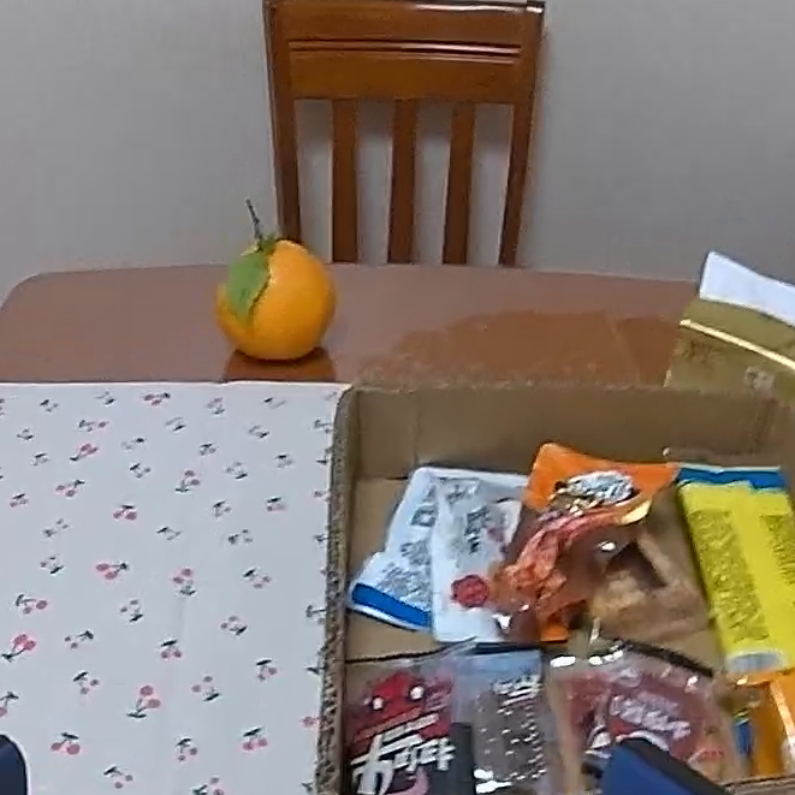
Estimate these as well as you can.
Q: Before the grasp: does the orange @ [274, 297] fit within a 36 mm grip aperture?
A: No.
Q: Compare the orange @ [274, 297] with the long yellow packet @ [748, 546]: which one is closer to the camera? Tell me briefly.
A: Looks like the long yellow packet.
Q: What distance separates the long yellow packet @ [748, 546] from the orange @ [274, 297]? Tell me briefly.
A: 326 mm
